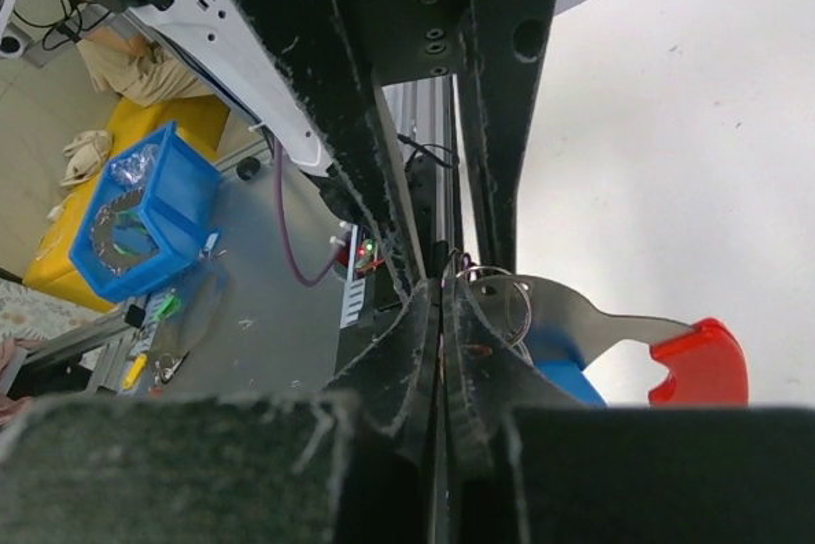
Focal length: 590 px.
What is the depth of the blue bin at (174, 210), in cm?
84.2
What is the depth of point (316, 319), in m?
0.652
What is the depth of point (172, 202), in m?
0.853
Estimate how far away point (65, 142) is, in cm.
277.3
